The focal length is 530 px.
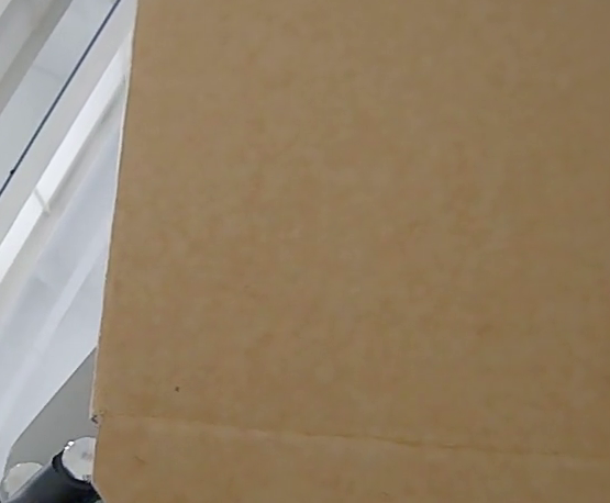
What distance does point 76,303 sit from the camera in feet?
10.661

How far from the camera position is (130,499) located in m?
0.049

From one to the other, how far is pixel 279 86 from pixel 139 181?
0.079 ft

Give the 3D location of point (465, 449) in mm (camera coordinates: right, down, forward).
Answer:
(16, 20, 58)

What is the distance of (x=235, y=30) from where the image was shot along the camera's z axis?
0.078 metres

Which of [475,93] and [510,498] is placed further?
[475,93]

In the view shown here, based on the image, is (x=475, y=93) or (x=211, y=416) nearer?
(x=211, y=416)

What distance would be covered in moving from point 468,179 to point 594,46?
0.104 feet

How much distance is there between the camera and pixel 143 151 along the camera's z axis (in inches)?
2.64

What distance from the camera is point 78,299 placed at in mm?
3258

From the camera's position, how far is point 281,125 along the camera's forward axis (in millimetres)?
72

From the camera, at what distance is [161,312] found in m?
0.058

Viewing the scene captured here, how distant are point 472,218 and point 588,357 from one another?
0.020 meters

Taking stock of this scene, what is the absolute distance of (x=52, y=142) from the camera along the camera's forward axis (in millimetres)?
2837

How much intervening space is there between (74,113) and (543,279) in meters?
3.245

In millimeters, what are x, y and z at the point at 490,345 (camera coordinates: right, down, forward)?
(19, 10, 63)

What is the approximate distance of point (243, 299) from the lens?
0.060 m

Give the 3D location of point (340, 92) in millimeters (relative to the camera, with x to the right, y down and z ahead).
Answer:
(4, -21, 76)

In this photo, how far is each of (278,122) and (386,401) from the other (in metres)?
0.038

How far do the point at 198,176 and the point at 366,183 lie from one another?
2.1 cm
